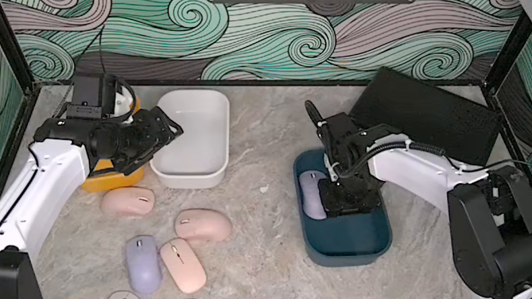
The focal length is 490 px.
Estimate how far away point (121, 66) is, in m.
1.235
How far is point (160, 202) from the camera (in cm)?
101.4
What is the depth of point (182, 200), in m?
1.024
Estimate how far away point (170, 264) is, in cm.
91.1
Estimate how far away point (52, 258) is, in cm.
93.7
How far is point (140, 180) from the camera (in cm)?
105.2
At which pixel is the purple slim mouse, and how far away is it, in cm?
(144, 264), 90.9 cm
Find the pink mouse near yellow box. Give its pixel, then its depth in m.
(117, 201), 1.001 m
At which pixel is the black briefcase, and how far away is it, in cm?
(429, 109), 112.6 cm
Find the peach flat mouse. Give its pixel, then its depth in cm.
(177, 257), 91.5 cm
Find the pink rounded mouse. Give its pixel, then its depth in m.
(201, 225), 0.952 m
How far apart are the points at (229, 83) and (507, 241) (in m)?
0.816
